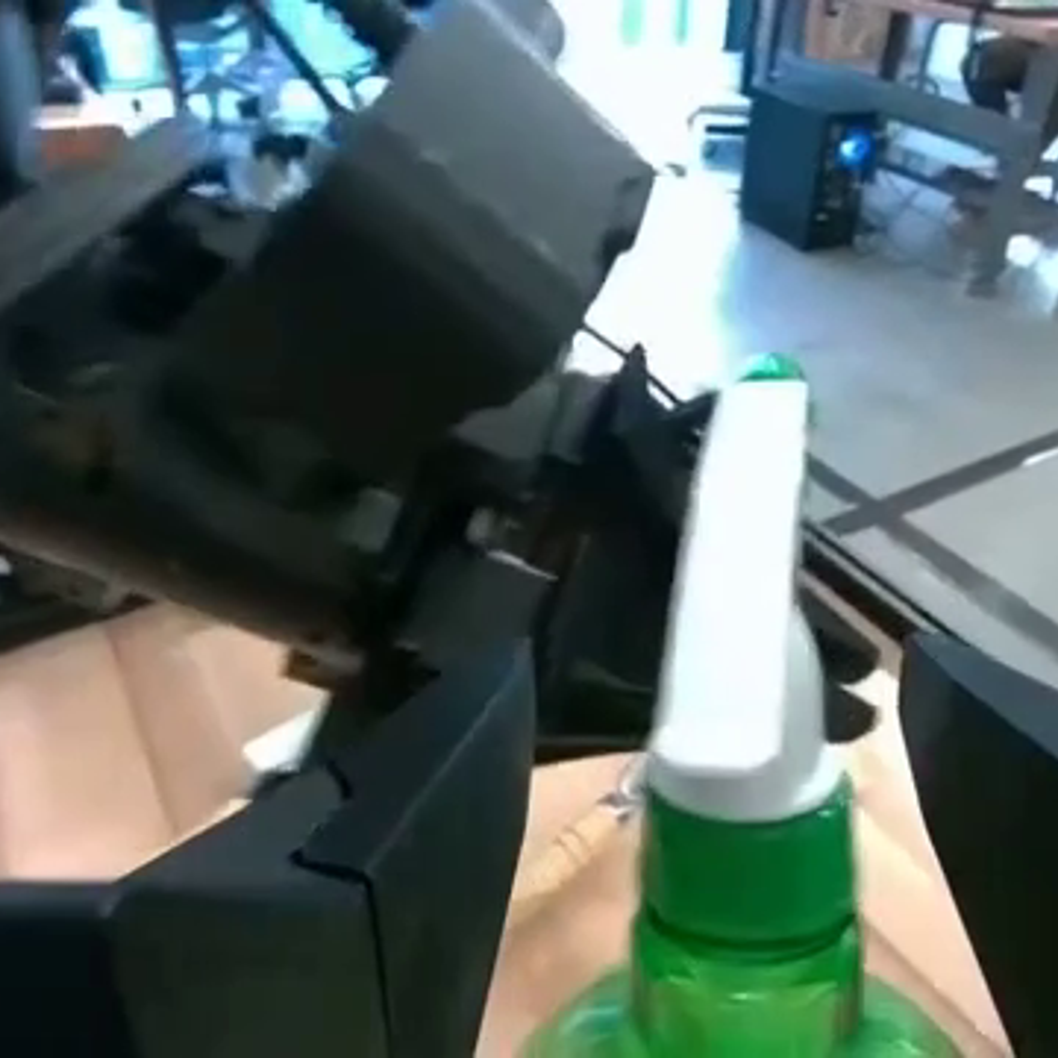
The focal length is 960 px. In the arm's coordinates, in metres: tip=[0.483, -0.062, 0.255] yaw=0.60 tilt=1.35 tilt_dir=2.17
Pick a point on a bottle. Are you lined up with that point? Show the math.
Bottle: pixel (742, 983)
Where the gripper would land if lowered vertically: (739, 683)
Gap right in the picture ≈ 0.002 m
Gap up in the picture ≈ -0.013 m
Picture right, in the arm's axes = (cos(yaw), sin(yaw)) = (cos(0.60), sin(0.60)) = (0.825, 0.565)
Picture up, in the arm's axes = (-sin(yaw), cos(yaw)) = (-0.565, 0.825)
Move = gap right * picture right + gap up * picture up = 0.002 * (0.825, 0.565) + (-0.013) * (-0.565, 0.825) = (0.009, -0.010) m
Goal = tip + move = (0.483, -0.062) + (0.009, -0.010) = (0.492, -0.072) m
Length of the move = sqrt(0.009^2 + (-0.010)^2) = 0.013 m
Lined up (within 0.02 m)? 0.013 < 0.02, so yes
